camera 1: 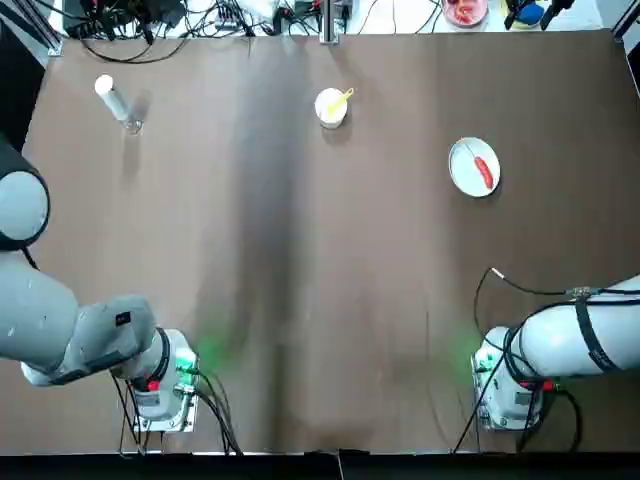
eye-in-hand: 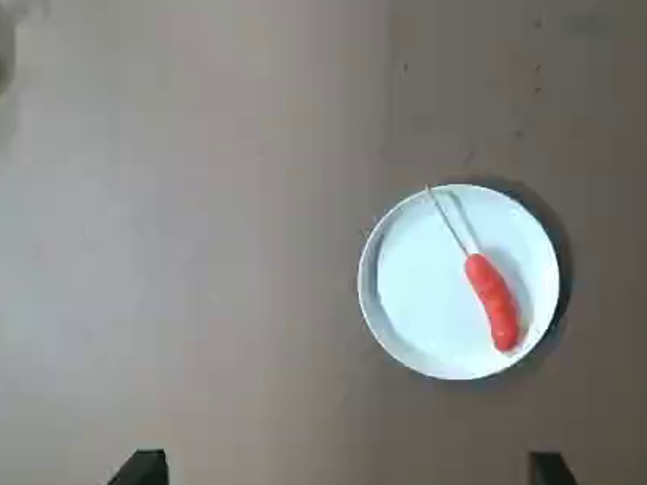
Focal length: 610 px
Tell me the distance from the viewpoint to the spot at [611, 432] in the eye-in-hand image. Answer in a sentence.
The spot at [611, 432] in the eye-in-hand image sits 55.9 centimetres from the camera.
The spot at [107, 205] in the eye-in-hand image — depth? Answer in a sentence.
The spot at [107, 205] in the eye-in-hand image has a depth from the camera of 61.7 centimetres.
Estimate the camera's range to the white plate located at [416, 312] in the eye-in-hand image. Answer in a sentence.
The camera sees the white plate located at [416, 312] in the eye-in-hand image at a depth of 57.3 centimetres.
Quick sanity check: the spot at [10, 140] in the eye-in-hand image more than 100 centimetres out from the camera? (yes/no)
No.
